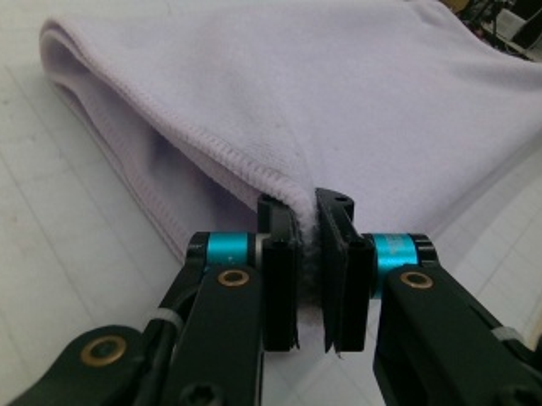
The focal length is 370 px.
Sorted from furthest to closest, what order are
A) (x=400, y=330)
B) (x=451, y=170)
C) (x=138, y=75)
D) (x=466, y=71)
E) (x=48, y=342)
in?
(x=466, y=71) → (x=451, y=170) → (x=138, y=75) → (x=48, y=342) → (x=400, y=330)

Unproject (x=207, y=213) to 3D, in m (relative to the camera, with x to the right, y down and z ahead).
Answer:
(-0.023, 0.004, 0.133)

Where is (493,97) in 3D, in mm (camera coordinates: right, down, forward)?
(179, -85, 295)

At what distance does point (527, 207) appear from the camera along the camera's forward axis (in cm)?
24.2

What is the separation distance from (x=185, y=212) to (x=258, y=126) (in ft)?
0.130

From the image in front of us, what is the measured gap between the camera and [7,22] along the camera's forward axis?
0.626 ft

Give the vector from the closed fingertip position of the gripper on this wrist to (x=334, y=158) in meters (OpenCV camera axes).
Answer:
(0.024, -0.029, 0.075)

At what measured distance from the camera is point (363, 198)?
6.86 inches

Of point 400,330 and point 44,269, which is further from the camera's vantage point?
point 44,269

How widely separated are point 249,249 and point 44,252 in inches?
3.13

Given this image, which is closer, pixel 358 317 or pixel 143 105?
pixel 358 317

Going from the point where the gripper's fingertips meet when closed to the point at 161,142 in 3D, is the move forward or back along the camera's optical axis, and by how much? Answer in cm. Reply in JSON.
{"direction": "forward", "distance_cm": 3.5}

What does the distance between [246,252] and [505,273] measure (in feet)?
0.554

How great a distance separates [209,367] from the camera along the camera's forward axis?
0.050 m

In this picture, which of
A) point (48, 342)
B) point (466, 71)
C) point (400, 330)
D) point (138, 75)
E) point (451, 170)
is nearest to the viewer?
point (400, 330)

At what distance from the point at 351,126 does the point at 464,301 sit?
0.159 metres

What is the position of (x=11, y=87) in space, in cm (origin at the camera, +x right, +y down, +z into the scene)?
(-11.7, -5.2, 16.2)

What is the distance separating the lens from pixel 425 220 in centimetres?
18.3

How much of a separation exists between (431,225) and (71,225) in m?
0.164

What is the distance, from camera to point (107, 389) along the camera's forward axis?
48mm

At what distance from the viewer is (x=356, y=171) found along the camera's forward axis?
0.611 feet

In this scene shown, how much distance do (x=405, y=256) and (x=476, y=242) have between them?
14.2cm

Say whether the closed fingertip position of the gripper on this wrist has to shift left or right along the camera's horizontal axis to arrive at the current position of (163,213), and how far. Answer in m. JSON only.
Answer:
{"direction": "left", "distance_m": 0.046}

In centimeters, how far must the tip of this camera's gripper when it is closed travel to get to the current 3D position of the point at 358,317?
4.0

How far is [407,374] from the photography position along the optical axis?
68mm

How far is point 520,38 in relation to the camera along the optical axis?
8.899ft

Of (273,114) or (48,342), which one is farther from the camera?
(273,114)
